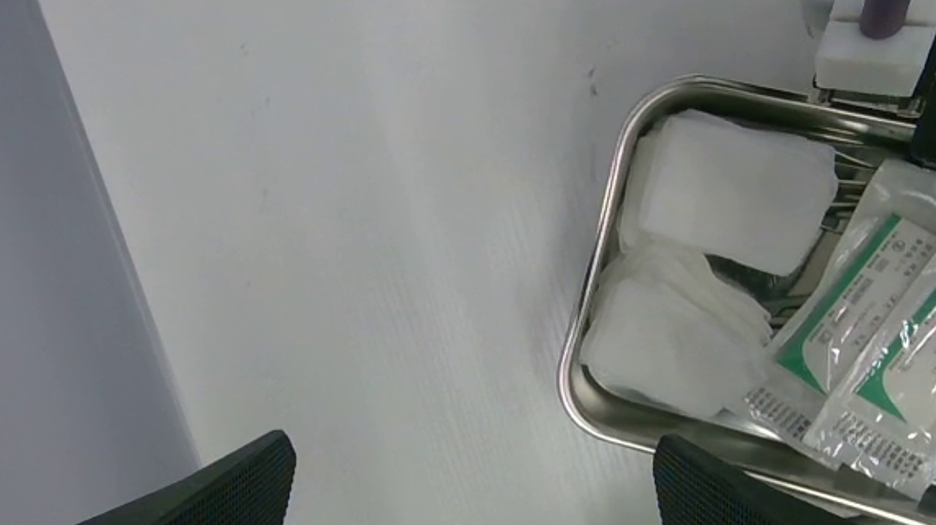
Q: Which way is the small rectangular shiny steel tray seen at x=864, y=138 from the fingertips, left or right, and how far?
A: 0.16 m right
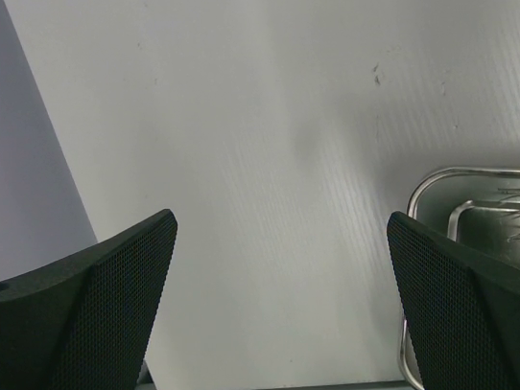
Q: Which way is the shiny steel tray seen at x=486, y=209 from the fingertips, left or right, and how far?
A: 0.14 m right
